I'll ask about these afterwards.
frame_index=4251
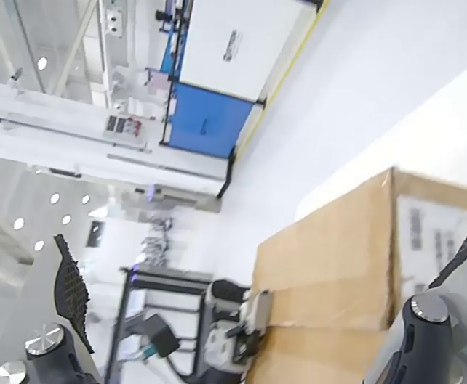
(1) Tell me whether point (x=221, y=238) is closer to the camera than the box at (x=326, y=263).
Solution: No
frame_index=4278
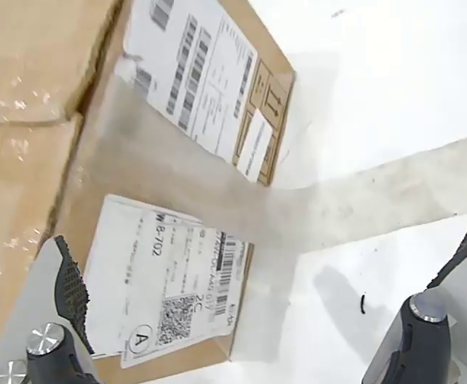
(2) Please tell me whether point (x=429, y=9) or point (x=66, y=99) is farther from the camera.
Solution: Point (x=429, y=9)
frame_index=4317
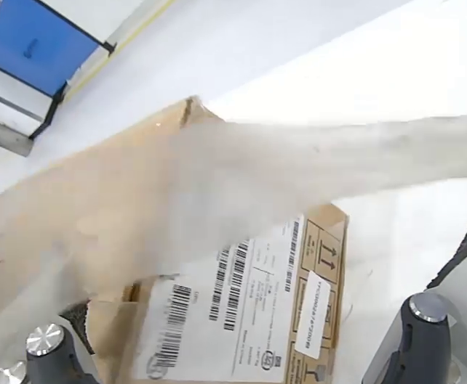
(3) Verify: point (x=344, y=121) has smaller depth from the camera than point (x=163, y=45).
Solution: Yes
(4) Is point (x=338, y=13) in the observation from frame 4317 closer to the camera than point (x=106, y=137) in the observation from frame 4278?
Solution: No
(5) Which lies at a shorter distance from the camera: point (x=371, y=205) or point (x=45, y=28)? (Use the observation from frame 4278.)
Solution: Point (x=45, y=28)
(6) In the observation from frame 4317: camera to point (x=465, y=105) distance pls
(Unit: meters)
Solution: 0.23 m
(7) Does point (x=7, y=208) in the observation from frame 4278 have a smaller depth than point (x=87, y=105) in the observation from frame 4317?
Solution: Yes
